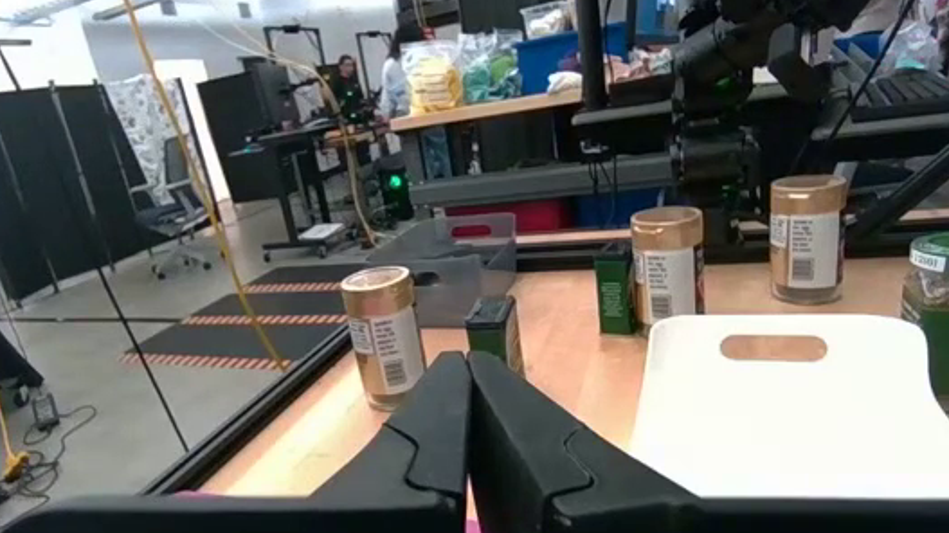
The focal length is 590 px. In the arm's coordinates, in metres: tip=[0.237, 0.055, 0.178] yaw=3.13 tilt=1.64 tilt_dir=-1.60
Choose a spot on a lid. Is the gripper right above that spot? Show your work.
Lid: at (942, 252)
Where the gripper would land: below the image
Gap right in the image ≈ 0.292 m
Gap up in the image ≈ 0.231 m
Image right, in the arm's axes = (cos(yaw), sin(yaw)) = (cos(3.13), sin(3.13)) = (-1.000, 0.012)
Image up, in the arm's axes = (-sin(yaw), cos(yaw)) = (-0.012, -1.000)
Move = gap right * image right + gap up * image up = 0.292 * (-1.000, 0.012) + 0.231 * (-0.012, -1.000) = (-0.295, -0.227) m
New position = tip + move = (0.237, 0.055) + (-0.295, -0.227) = (-0.058, -0.172) m
Distance to move = sqrt((-0.295)^2 + (-0.227)^2) = 0.372 m
Lined up (within 0.02 m)? 0.372 >= 0.02, so no
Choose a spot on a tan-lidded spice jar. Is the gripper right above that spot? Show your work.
Tan-lidded spice jar: at (667, 227)
Where the gripper would land: below the image
Gap right in the image ≈ 0.194 m
Gap up in the image ≈ 0.381 m
Image right, in the arm's axes = (cos(yaw), sin(yaw)) = (cos(3.13), sin(3.13)) = (-1.000, 0.012)
Image up, in the arm's axes = (-sin(yaw), cos(yaw)) = (-0.012, -1.000)
Move = gap right * image right + gap up * image up = 0.194 * (-1.000, 0.012) + 0.381 * (-0.012, -1.000) = (-0.199, -0.379) m
New position = tip + move = (0.237, 0.055) + (-0.199, -0.379) = (0.038, -0.324) m
Distance to move = sqrt((-0.199)^2 + (-0.379)^2) = 0.428 m
Lined up (within 0.02 m)? 0.428 >= 0.02, so no
